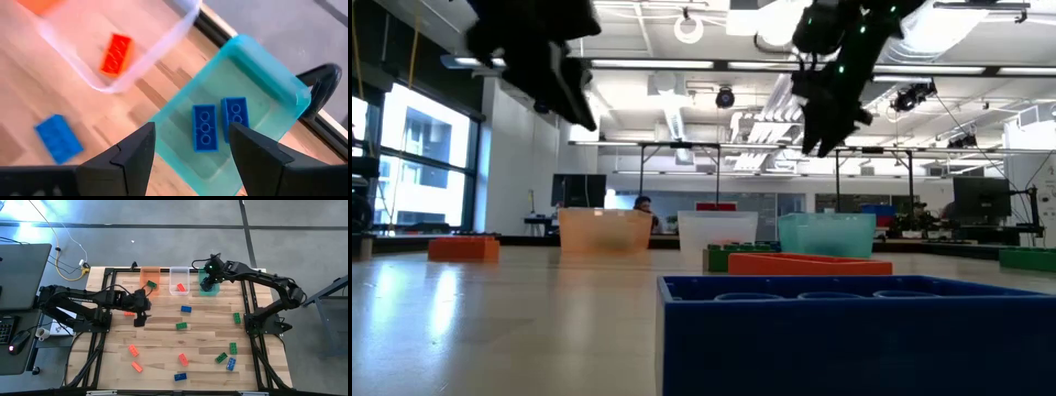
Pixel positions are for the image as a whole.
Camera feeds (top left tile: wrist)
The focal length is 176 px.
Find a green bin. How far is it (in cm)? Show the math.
Pixel: (255, 65)
Endpoints: (177, 173), (282, 64)
Size in pixels = sqrt((282 - 177)**2 + (173 - 64)**2) = 151 px
Real size ~ 20.8 cm
Distance = focal length * real size / size in pixels = 176 * 20.8 / 151 = 24.2 cm
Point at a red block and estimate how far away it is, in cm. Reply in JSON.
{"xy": [116, 53], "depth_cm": 26.4}
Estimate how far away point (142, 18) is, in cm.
29.7
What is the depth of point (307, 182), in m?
0.05
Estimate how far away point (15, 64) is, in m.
0.27
